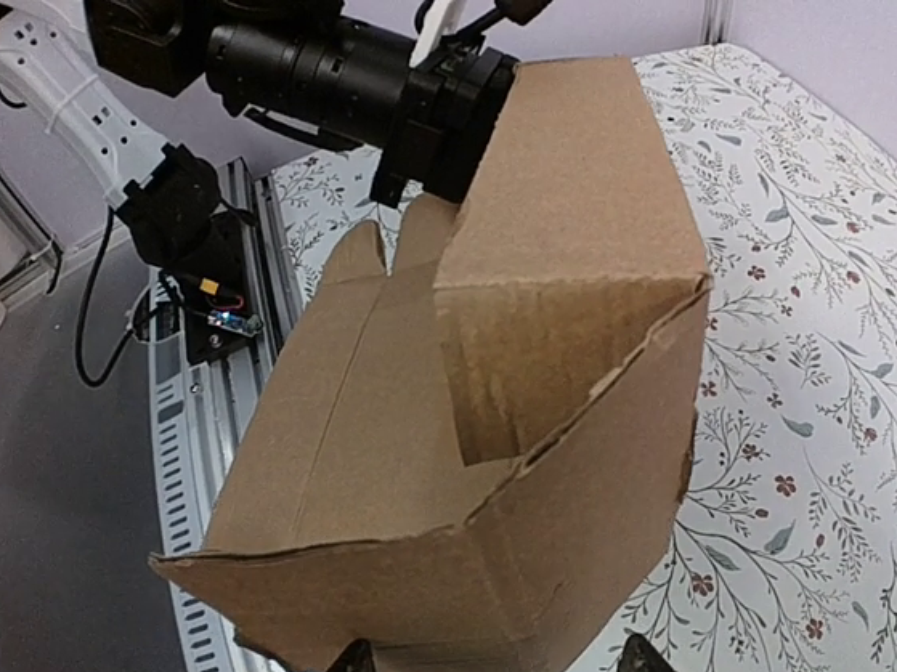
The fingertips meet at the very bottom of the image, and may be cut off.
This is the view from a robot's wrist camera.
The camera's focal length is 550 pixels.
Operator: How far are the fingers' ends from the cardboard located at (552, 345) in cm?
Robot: 6.0 centimetres
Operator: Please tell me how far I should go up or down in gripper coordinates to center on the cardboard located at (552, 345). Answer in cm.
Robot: 5.3 centimetres up
